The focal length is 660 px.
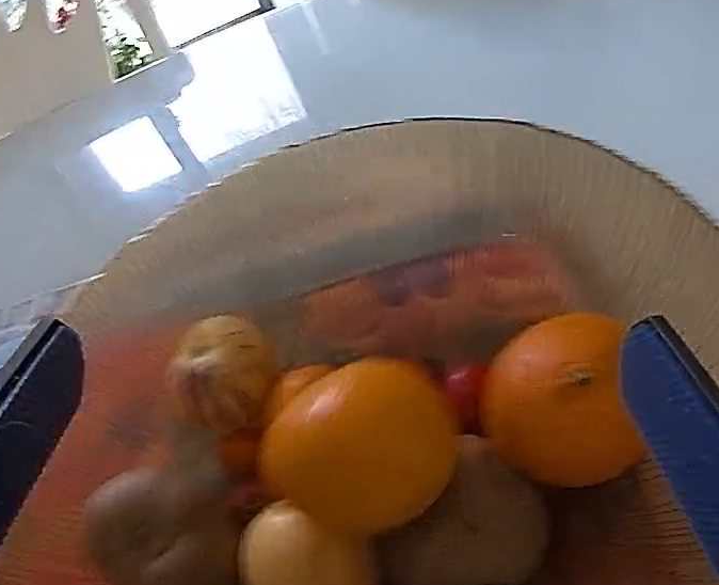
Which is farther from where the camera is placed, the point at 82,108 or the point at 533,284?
the point at 82,108

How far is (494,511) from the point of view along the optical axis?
192 millimetres

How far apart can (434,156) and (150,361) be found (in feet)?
0.497

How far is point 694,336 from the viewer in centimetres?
19.9

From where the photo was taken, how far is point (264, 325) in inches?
12.09

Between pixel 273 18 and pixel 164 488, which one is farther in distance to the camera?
pixel 273 18

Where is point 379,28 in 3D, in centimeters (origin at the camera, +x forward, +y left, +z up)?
(45.6, -1.5, 19.2)

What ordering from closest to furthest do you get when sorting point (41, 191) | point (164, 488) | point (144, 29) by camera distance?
point (164, 488)
point (41, 191)
point (144, 29)

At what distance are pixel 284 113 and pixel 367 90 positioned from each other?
59 mm

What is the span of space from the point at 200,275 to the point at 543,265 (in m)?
0.149

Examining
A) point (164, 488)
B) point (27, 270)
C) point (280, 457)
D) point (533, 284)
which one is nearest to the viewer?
point (280, 457)

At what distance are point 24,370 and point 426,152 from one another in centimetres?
20.6

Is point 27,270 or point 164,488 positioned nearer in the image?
point 164,488

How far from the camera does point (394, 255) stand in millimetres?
307

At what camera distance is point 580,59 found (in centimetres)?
36.9

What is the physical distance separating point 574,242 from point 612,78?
0.152 meters

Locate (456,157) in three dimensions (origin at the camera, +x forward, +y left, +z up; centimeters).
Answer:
(26.8, -4.0, 5.5)

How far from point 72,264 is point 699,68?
0.411m

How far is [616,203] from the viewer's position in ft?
0.742

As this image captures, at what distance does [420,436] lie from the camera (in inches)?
7.30

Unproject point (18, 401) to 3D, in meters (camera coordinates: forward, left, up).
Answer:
(0.091, 0.051, -0.019)

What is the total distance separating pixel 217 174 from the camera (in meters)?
0.414

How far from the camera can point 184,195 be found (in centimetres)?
41.2
